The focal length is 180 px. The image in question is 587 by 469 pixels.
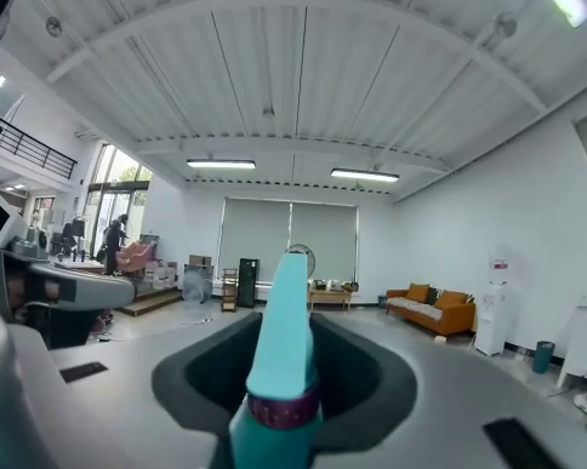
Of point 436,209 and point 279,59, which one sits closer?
point 279,59

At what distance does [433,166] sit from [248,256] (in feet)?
13.796

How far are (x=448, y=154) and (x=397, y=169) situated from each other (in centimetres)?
94.7

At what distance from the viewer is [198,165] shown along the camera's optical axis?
265.5 cm

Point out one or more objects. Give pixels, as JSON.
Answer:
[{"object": "spray bottle", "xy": [284, 337]}]

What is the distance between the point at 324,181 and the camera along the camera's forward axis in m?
4.007

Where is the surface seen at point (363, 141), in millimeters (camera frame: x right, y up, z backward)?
(1030, 1363, -2412)

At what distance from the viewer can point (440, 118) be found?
64.79 inches

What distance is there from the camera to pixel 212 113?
1957mm

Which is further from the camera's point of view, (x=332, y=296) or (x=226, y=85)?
(x=332, y=296)

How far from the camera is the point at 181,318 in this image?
251.6 cm

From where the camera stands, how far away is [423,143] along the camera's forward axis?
2207 millimetres

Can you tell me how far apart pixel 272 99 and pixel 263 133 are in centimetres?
67.5

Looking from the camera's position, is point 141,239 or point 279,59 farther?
point 141,239

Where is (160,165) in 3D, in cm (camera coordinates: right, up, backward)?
(-275.1, 141.3, -313.7)

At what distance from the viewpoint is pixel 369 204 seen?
4416 millimetres

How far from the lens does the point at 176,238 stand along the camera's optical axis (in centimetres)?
413.5

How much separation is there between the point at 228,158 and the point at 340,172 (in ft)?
6.733
